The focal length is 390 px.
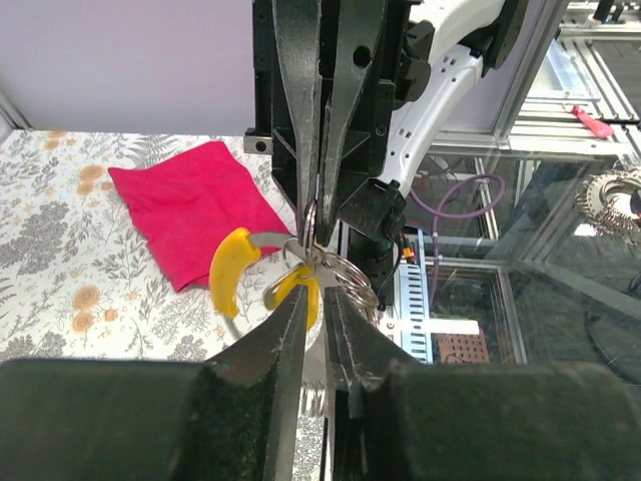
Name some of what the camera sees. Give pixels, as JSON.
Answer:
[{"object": "keyring", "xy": [345, 269]}]

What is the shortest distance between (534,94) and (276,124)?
0.86 metres

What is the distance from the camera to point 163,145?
0.77 meters

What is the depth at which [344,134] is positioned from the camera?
0.15 metres

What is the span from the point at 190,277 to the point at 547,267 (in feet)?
1.75

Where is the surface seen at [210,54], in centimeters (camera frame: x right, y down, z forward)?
(-20.3, -34.6, 70.1)

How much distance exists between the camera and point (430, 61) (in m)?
0.35

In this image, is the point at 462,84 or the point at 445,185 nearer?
the point at 462,84

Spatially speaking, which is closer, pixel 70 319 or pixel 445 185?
pixel 70 319

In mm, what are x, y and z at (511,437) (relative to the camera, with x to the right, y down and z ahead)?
(15, 15, 30)

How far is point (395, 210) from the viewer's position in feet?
1.61

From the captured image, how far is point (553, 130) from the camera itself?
780mm

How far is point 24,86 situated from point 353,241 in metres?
0.76

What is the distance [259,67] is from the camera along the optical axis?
0.19 metres

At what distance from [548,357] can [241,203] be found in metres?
0.50

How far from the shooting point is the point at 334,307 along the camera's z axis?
117 mm

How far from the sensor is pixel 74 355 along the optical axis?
1.707ft

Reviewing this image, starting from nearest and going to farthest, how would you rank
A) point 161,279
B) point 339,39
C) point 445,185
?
1. point 339,39
2. point 161,279
3. point 445,185
